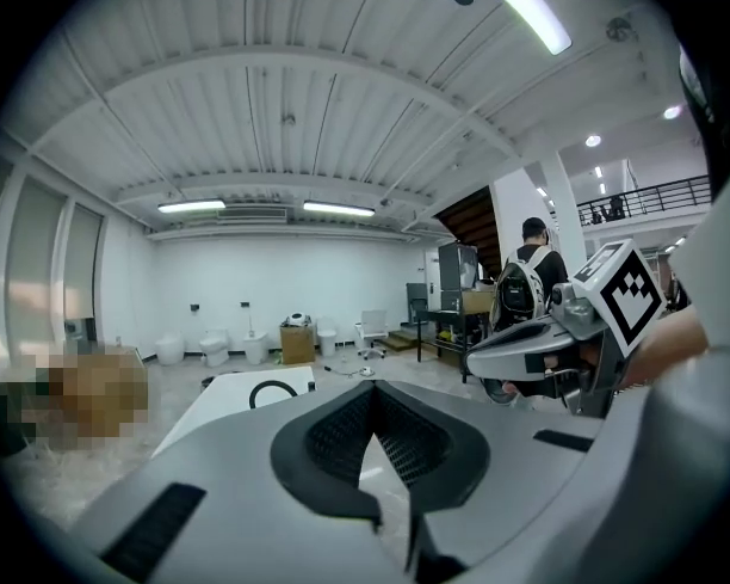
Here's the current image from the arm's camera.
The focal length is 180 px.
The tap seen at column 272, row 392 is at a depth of 1.1 m.
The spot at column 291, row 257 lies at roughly 3.7 m from the camera.
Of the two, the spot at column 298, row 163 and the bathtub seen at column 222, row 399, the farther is the spot at column 298, row 163.
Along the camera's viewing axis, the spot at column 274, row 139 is 1.6 m out.
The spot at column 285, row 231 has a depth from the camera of 3.3 m.
